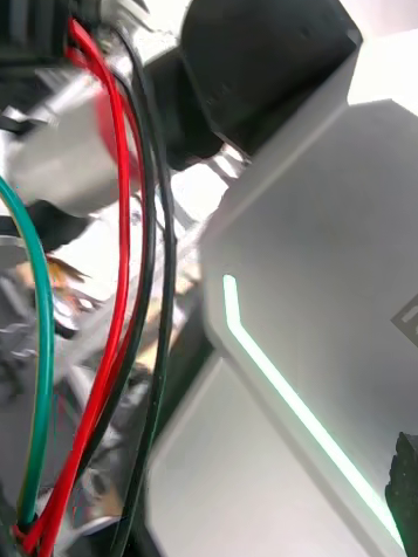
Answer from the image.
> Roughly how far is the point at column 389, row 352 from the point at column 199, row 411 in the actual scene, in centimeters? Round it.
9 cm
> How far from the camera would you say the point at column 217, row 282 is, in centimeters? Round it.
21 cm
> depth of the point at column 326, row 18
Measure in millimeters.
252 mm
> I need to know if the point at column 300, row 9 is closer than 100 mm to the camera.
no
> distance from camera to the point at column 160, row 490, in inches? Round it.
9 in
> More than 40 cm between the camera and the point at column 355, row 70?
no
